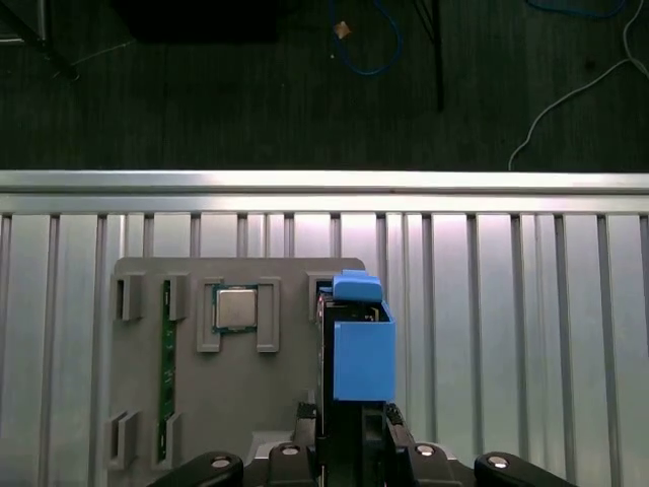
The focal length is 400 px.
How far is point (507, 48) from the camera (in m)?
1.25
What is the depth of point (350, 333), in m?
0.12
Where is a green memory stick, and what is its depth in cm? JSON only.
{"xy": [165, 355], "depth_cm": 30.5}
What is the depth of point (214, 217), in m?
0.34
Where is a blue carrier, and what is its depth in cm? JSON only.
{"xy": [360, 349], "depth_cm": 12.5}
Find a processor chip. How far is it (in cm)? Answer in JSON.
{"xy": [235, 306], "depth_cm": 31.9}
